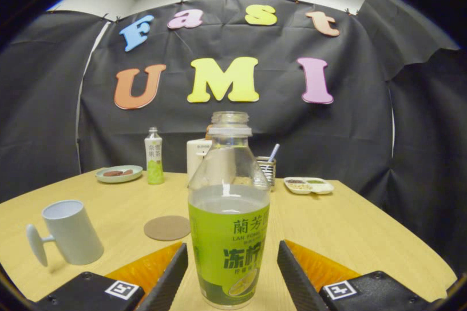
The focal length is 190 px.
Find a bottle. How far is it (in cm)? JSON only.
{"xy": [228, 187], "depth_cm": 11.3}
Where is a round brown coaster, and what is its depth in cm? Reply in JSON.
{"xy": [165, 228], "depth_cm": 30.6}
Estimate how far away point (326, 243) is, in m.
0.260
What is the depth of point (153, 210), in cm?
38.5
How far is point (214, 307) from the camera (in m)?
0.136
